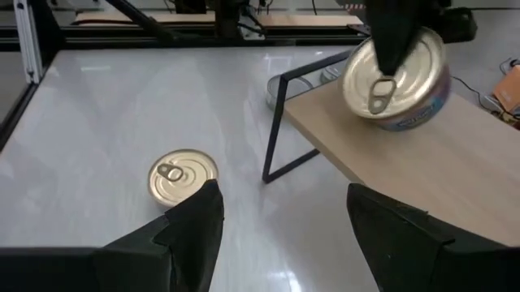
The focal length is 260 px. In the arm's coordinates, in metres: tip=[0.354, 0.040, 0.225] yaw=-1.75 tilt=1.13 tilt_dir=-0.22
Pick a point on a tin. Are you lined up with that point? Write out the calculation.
Tin: pixel (396, 79)
Spot straight below the gripper: below the picture
Offset right in the picture ≈ 0.106 m
Offset up in the picture ≈ 0.134 m
Picture right, in the arm's axes = (cos(yaw), sin(yaw)) = (cos(-1.75), sin(-1.75)) = (-0.178, -0.984)
Picture up, in the arm's axes = (-sin(yaw), cos(yaw)) = (0.984, -0.178)
Move = offset right * picture right + offset up * picture up = 0.106 * (-0.178, -0.984) + 0.134 * (0.984, -0.178) = (0.113, -0.128) m
New position = tip + move = (0.354, 0.040) + (0.113, -0.128) = (0.467, -0.088) m
Distance to move = sqrt(0.113^2 + (-0.128)^2) = 0.171 m
Lined up (within 0.02 m)? 0.171 >= 0.02, so no
